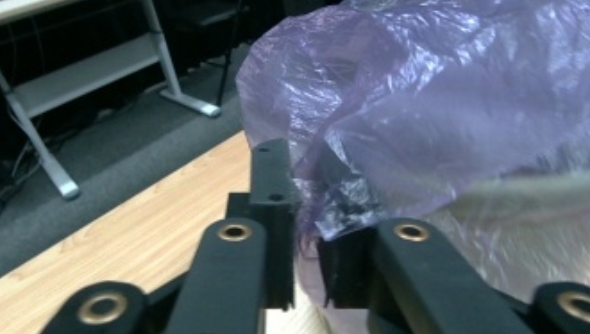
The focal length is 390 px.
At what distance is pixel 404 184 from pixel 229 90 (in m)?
2.17

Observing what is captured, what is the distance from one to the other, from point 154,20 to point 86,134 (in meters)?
0.69

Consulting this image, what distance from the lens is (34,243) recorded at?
53.34 inches

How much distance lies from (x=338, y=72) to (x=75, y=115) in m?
2.19

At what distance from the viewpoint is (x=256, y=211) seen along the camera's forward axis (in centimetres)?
8.2

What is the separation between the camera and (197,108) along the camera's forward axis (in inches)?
78.66

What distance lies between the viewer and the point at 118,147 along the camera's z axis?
1832 mm

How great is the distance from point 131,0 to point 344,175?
2.20 meters

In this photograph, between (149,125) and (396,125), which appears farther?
(149,125)

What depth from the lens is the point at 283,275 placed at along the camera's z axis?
0.09 metres

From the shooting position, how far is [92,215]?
1.46 metres

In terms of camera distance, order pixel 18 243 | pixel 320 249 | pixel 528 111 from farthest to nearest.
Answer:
pixel 18 243, pixel 528 111, pixel 320 249

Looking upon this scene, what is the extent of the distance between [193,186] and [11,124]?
1.64 metres

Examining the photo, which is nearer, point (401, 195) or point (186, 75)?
point (401, 195)

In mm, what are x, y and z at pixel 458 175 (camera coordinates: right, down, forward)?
(42, 2, 102)

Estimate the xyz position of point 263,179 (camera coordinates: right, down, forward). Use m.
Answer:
(-0.008, 0.003, 0.091)

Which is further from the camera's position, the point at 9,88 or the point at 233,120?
the point at 233,120

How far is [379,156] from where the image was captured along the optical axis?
101 millimetres

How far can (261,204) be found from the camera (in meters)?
0.08

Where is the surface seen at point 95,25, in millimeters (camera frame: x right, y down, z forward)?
(-995, -706, 1864)

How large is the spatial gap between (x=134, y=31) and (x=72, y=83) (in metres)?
0.47

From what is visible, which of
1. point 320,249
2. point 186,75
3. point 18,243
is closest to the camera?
point 320,249

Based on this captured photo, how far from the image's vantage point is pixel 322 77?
148 millimetres
